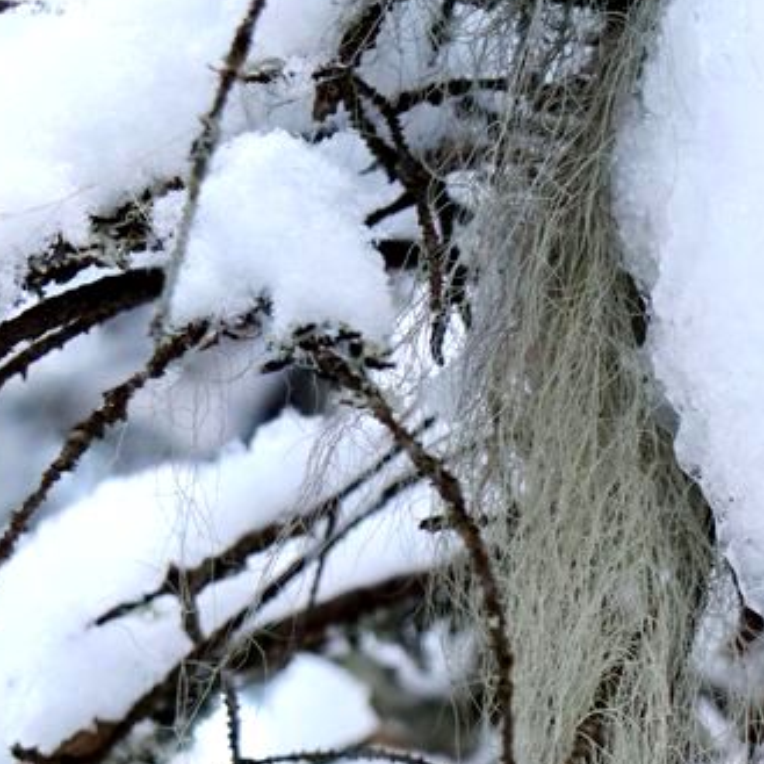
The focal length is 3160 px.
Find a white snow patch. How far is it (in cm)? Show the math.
Position in the image: (286, 238)
Opposite edges: (196, 210), (386, 270)
Apparent size = √((386 - 196)² + (270 - 210)²) = 199 px
Physical size ≈ 2.4 cm
Distance from the camera = focal length × physical size / apparent size = 3160 × 2.4 / 199 = 38.1 cm
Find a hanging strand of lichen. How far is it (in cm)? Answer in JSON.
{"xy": [595, 567], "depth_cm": 37.9}
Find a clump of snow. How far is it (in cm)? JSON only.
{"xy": [89, 637], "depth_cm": 44.6}
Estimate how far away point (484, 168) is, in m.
0.380
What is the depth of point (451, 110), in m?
0.390
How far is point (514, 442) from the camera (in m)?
0.384
